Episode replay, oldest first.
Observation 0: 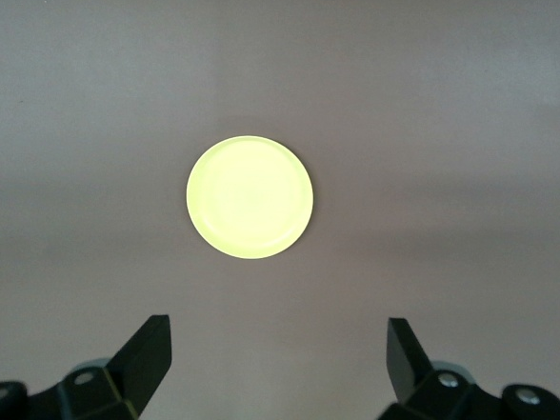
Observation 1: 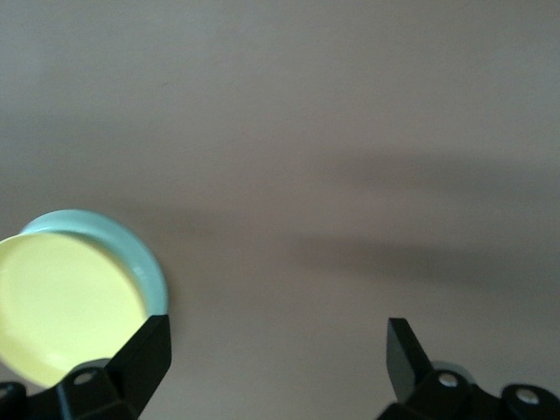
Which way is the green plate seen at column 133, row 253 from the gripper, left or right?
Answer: left
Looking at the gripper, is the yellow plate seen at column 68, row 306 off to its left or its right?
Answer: left
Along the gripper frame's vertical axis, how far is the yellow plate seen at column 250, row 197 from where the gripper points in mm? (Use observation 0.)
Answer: up: 7
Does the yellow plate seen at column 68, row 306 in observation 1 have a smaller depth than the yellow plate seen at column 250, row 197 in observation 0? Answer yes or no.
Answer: Yes
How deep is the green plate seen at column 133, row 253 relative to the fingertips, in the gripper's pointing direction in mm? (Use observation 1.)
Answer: 202
